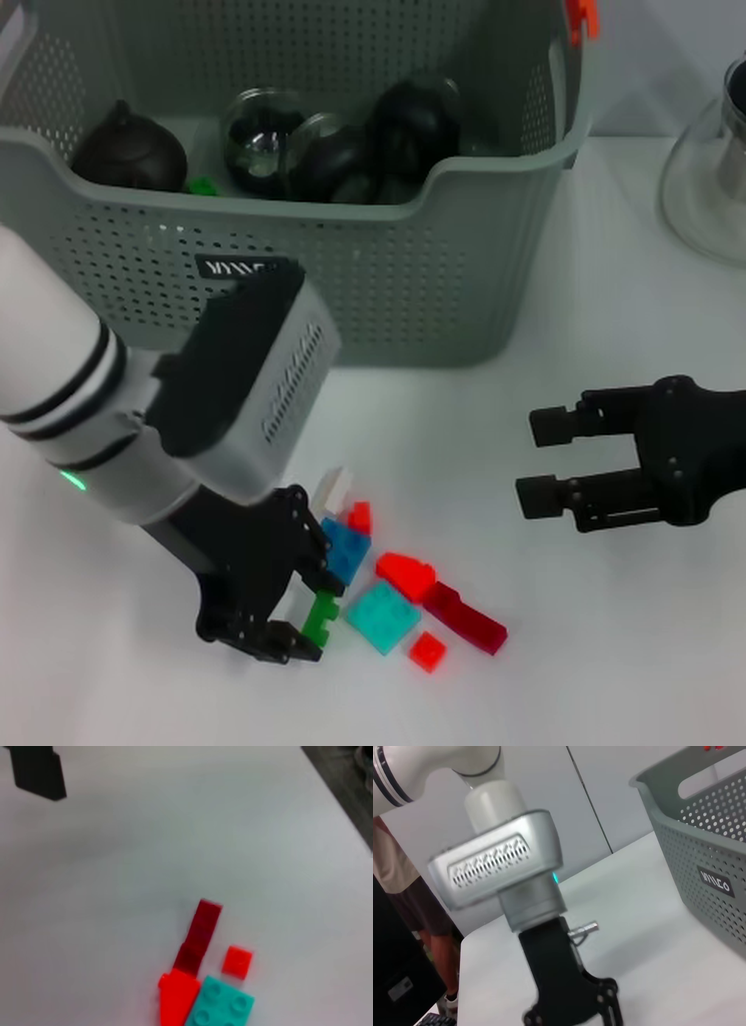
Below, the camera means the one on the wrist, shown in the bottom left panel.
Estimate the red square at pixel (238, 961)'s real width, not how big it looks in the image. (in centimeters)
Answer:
My estimate is 1.6 cm.
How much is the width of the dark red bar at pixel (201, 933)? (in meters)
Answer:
Just about 0.015 m.
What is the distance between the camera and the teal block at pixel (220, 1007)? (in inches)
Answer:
7.9 in, roughly.
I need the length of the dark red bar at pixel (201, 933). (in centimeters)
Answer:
It measures roughly 4.8 cm.
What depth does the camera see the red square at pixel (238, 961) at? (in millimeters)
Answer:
Roughly 217 mm.
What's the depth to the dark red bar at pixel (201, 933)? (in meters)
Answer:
Depth: 0.224 m.
